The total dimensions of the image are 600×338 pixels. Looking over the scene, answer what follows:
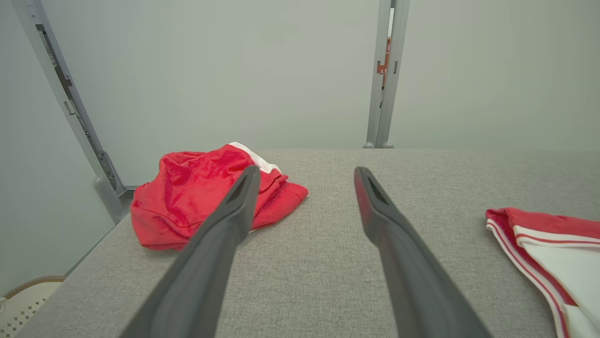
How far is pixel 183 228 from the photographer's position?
23.6 centimetres

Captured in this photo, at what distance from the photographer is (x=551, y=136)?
0.735m

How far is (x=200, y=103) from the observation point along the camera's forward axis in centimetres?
73.6

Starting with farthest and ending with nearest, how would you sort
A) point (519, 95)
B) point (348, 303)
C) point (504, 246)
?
point (519, 95), point (504, 246), point (348, 303)

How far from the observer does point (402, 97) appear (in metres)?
0.704

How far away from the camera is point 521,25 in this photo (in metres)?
0.591

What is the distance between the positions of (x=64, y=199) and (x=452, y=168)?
858 millimetres

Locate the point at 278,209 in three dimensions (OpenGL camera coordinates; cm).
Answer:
(-2.6, -5.7, -27.9)

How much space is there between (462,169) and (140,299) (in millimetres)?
463

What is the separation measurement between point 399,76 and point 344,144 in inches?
10.49

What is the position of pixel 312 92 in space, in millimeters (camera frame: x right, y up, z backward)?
(37, 218, -709)

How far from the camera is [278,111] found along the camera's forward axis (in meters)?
0.743

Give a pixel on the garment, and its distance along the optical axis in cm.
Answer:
(553, 243), 21.5 cm

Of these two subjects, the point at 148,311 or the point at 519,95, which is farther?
the point at 519,95

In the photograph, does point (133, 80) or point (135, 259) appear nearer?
point (135, 259)

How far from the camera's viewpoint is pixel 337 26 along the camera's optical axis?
0.624 m

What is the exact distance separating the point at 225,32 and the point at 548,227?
762mm

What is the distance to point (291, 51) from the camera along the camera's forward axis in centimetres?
65.7
